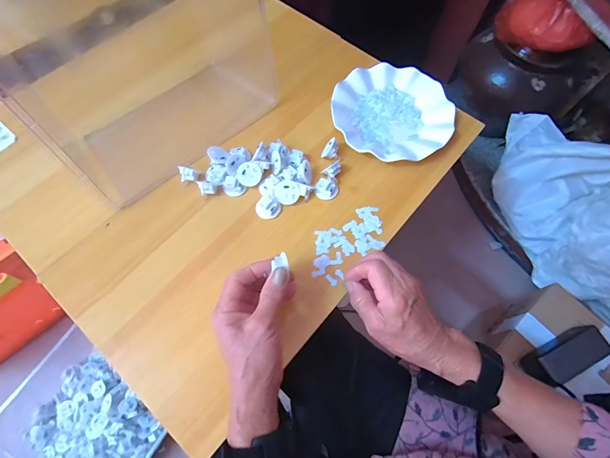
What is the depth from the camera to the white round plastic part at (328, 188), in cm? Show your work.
Edge pixels: (314, 189), (339, 189)
Actual size across the line of sight ≈ 3.5 cm
Size in pixels = 339 - 314 = 25 px
Focal length ≈ 340 px
Distance from the camera = focal length · actual size / size in pixels = 340 · 3.5 / 25 = 47.6 cm
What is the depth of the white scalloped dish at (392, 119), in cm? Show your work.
Edge pixels: (331, 112), (456, 112)
Actual size across the line of sight ≈ 19.3 cm
Size in pixels = 456 - 331 = 125 px
Distance from the camera = focal length · actual size / size in pixels = 340 · 19.3 / 125 = 52.5 cm
